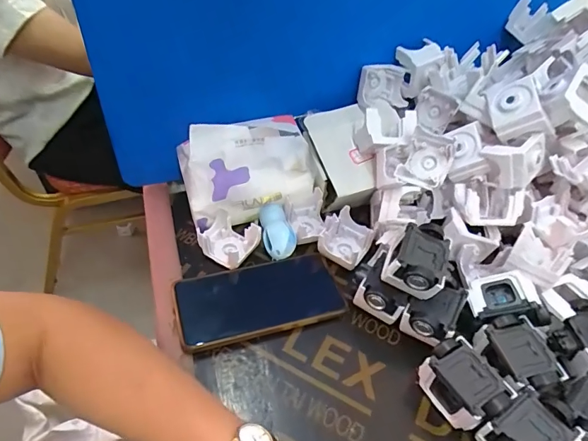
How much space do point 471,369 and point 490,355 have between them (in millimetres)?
37

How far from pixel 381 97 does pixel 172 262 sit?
0.33 metres

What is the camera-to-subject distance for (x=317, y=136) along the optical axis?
495mm

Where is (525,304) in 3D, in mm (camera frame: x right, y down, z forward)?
(199, 73, 372)

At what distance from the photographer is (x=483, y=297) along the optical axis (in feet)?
1.31

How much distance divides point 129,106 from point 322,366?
0.33 m

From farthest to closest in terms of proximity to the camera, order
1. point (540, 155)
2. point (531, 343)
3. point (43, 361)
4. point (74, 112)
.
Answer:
point (74, 112)
point (540, 155)
point (531, 343)
point (43, 361)

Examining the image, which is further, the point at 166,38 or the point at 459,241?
the point at 459,241

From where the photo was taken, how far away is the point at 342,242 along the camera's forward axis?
471 mm

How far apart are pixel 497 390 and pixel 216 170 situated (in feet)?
1.04

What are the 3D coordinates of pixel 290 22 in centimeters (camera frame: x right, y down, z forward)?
(-0.4, -20.3, 42.0)

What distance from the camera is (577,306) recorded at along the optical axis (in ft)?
1.29

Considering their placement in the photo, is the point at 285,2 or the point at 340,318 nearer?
the point at 285,2

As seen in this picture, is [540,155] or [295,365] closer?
[295,365]

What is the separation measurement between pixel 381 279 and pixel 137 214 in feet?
2.73

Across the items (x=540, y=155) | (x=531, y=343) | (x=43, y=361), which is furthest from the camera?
(x=540, y=155)

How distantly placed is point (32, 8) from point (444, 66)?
671 millimetres

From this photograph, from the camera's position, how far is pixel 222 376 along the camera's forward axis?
35.6 centimetres

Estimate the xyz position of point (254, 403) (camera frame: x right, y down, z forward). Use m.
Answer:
(-0.034, 0.155, 0.344)

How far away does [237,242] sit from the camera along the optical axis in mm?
456

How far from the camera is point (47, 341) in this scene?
291mm

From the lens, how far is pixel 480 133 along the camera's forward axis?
44.4cm

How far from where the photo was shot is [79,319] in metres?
0.31
